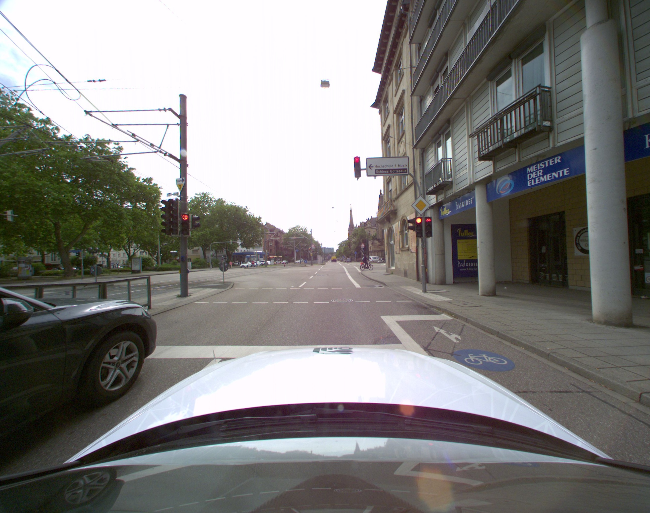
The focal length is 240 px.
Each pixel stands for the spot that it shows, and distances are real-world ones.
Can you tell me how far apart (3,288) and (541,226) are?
16.7m

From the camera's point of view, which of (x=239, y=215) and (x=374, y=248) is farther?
(x=374, y=248)

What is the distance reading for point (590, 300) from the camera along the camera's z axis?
4893 millimetres

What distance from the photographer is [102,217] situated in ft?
108

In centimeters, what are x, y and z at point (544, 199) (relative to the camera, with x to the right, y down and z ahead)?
(897, -230, 1014)

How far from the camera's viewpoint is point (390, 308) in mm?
7037

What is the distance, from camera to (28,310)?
1.79m

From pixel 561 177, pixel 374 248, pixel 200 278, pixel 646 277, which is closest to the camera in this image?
pixel 561 177

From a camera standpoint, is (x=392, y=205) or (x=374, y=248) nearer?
(x=392, y=205)

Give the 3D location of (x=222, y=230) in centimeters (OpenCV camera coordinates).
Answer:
(-3065, -685, 6967)

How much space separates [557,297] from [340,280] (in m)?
11.3

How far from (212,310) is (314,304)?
2.98m

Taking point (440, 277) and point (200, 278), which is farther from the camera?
point (200, 278)

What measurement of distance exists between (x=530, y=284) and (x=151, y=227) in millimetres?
45633

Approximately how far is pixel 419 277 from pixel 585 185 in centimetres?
894

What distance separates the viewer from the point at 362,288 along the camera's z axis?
11871 millimetres

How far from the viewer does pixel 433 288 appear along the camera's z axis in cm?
1078

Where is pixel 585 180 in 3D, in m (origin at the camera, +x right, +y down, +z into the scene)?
(5.15, -1.47, 4.90)

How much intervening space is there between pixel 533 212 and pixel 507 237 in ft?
5.59

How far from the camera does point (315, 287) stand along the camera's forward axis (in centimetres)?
1273

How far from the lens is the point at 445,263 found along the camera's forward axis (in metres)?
12.2

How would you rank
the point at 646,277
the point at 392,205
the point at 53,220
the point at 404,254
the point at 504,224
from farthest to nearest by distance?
the point at 53,220, the point at 392,205, the point at 404,254, the point at 504,224, the point at 646,277

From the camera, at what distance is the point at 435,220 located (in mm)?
12136
